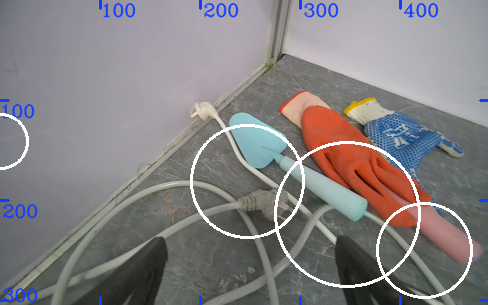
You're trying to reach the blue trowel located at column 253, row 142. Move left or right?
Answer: right
